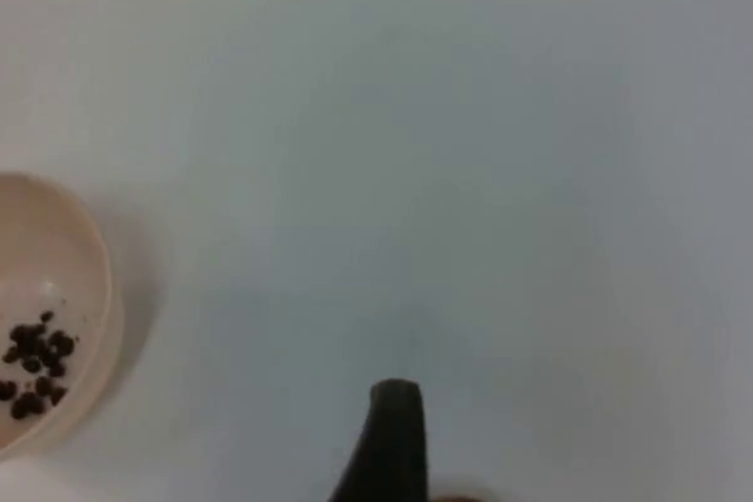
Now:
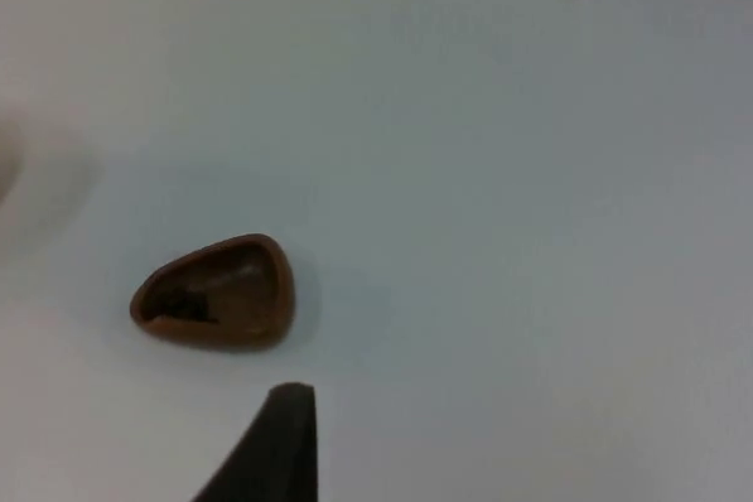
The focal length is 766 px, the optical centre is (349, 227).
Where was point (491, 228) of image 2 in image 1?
out of view
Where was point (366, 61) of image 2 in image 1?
[617, 152]
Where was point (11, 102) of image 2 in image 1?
[147, 184]
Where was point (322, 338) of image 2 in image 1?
out of view
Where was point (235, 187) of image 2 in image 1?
[430, 367]
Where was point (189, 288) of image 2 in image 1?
out of view
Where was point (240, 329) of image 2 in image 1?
out of view
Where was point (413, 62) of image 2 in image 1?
[687, 160]
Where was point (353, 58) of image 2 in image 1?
[598, 145]
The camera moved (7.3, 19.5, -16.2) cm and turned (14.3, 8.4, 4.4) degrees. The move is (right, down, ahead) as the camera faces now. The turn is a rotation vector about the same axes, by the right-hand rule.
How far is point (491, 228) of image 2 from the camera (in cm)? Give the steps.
Same point in image 1: out of view, so can't triangulate
Estimated depth ≈ 50.1 cm
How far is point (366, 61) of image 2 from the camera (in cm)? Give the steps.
Same point in image 1: (617, 152)
Lens distortion: small
Corrected for the turn = (617, 152) rotated by (-14.3, -8.4, -4.4) degrees = (498, 328)
Shift in y = 328 - 61 = 267 px
Pixels from centre = 328 - 227 = 101 px
Depth = (focal length × move down - pixels from centre × move ahead) / shift = (766 × 19.5 - 101 × (-16.2)) / 267 = (14937 - (-1636.2)) / 267 = 16573.2 / 267 = 62.1 cm
